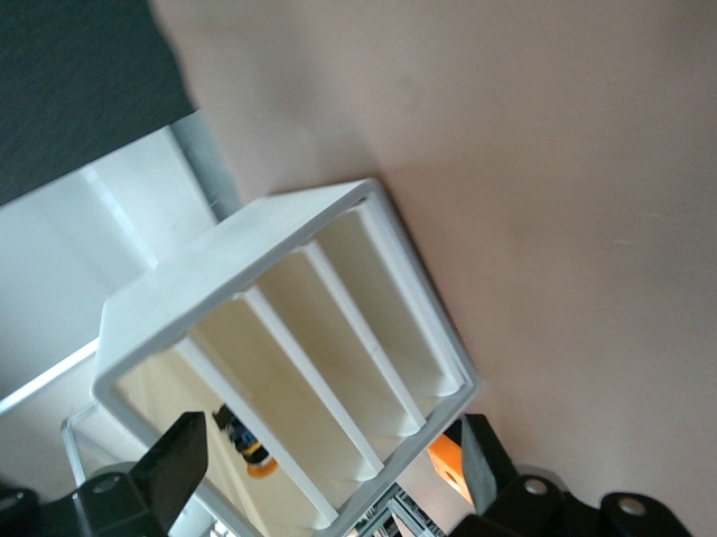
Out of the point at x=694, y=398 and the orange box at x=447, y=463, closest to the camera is the point at x=694, y=398.
